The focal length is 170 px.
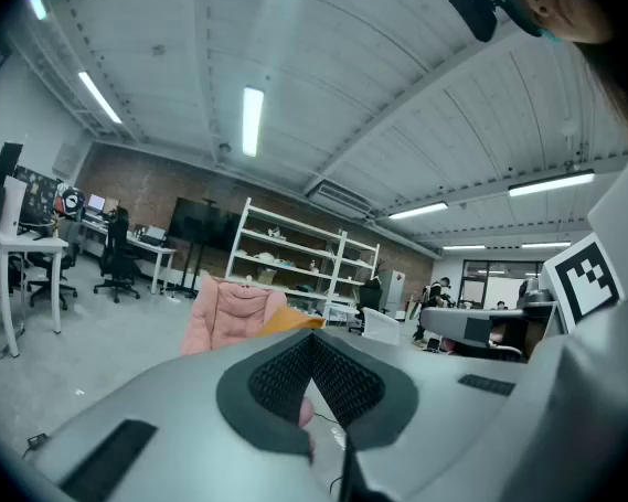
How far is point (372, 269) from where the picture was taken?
371.5 cm

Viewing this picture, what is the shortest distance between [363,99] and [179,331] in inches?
128.10

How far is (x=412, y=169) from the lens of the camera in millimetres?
2192

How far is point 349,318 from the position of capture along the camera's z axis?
11.952ft

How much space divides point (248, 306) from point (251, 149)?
2.094 meters

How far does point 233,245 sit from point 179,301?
4.244ft

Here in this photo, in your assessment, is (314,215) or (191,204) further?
(314,215)

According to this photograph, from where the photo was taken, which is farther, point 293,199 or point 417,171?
point 293,199

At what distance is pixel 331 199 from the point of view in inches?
131.60

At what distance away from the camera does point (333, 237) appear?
3485 mm

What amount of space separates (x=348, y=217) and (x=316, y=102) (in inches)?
111.53

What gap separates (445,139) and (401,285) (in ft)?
11.979

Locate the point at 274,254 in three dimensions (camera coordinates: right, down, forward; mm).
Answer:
(-835, 71, 3446)

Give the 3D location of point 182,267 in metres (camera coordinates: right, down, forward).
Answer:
(-2.506, 0.331, 2.689)

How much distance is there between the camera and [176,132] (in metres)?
2.192

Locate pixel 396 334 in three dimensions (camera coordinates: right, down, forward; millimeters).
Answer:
(688, 700, 1229)

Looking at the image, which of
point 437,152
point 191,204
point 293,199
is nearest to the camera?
point 437,152

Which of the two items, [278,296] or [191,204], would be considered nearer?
[278,296]

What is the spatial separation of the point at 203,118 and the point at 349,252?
3936 millimetres

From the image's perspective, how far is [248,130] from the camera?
1660 millimetres

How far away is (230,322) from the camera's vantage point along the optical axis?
101.2 cm

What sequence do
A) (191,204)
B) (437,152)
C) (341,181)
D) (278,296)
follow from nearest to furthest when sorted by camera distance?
1. (278,296)
2. (437,152)
3. (191,204)
4. (341,181)

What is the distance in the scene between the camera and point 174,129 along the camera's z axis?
6.866ft
